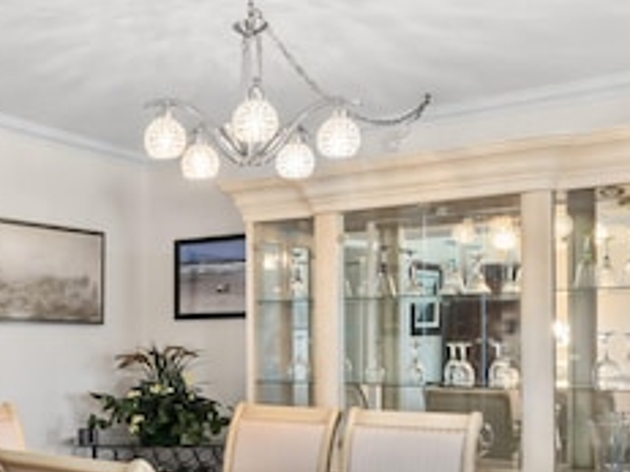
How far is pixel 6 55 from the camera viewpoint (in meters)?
3.39

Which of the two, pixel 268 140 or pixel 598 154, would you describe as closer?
pixel 268 140

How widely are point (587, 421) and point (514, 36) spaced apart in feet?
4.83

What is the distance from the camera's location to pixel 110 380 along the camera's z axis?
4.81 meters

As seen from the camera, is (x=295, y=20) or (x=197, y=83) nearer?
(x=295, y=20)

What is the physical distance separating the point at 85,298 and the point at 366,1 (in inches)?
91.1

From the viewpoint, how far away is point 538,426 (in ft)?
12.1

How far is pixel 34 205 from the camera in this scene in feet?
14.5

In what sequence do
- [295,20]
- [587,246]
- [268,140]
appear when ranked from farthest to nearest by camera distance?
[587,246] > [295,20] > [268,140]

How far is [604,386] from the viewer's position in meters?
3.70

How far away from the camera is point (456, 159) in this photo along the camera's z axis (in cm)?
386

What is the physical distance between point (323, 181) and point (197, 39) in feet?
3.38

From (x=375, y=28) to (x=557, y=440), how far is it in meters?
1.70

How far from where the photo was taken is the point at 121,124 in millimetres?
4436

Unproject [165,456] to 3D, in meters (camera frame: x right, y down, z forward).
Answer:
(-0.71, 1.04, 4.20)

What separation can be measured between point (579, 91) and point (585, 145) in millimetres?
532

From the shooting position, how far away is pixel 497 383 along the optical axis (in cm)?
389

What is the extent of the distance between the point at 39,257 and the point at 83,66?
47.6 inches

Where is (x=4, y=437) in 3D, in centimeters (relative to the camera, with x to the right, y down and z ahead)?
(-119, 77, 331)

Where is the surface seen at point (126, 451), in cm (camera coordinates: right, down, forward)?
(-92, 106, 435)

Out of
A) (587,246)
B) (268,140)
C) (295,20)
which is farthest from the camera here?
(587,246)

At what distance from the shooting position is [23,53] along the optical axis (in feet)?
11.0

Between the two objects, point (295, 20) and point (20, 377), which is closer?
point (295, 20)
